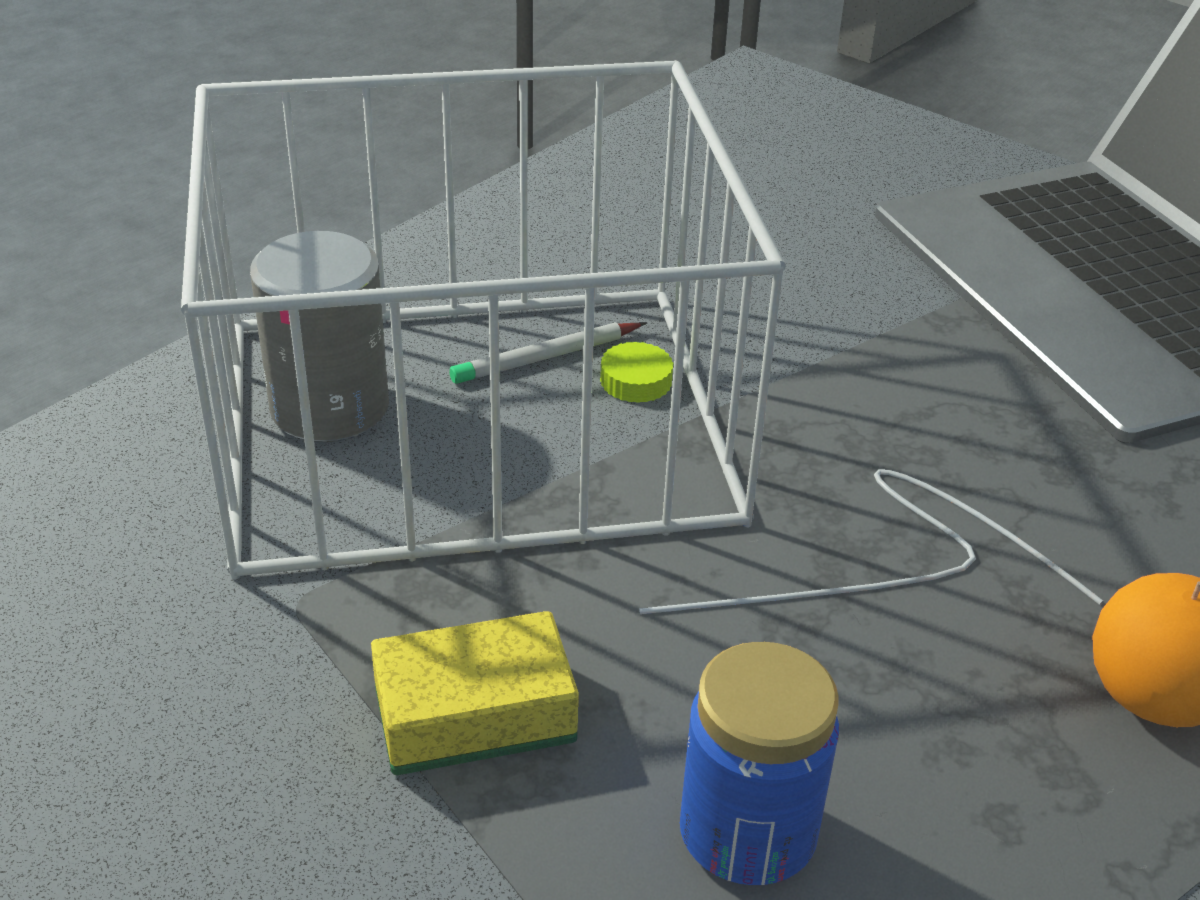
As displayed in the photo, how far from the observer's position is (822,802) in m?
0.646

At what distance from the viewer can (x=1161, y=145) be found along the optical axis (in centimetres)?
114.0

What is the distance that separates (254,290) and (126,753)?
27.8 centimetres

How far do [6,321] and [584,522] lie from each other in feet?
5.208

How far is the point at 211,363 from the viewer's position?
77.6 cm

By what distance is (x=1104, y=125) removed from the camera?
274.7 cm

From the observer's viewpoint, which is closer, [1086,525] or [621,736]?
[621,736]

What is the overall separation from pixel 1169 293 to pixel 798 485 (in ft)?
1.143

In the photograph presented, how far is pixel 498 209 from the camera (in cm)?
113.3

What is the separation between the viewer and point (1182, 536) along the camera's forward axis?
0.859m

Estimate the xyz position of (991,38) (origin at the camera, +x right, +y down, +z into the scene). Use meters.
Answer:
(0.808, -0.849, 3.044)

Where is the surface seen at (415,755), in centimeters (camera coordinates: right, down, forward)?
(-8.8, 14.5, 70.1)

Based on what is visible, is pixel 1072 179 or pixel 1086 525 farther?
pixel 1072 179

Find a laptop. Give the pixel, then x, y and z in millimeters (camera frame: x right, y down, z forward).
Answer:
(1092, 254), at (360, -143, 1079)

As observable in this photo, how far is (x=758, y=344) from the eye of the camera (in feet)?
3.286

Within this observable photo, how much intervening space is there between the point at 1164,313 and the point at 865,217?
23.7 centimetres

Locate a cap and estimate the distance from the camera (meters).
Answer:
[636, 372], 0.945 meters

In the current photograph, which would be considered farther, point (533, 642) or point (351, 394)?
point (351, 394)

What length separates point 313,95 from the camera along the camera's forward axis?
9.016 feet
